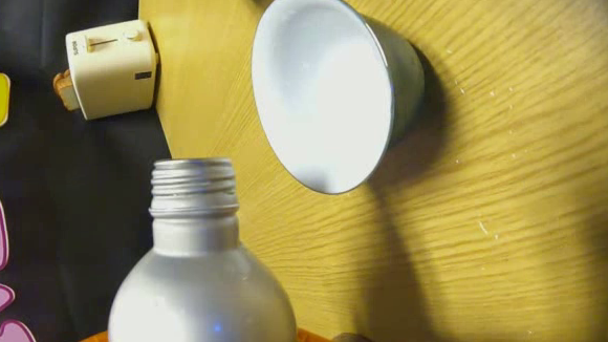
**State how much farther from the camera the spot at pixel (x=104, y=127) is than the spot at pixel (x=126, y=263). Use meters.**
0.102

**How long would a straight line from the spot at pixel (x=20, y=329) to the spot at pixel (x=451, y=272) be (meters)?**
0.575

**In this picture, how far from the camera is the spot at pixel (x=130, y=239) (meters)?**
0.534

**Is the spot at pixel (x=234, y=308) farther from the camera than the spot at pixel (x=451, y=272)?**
no

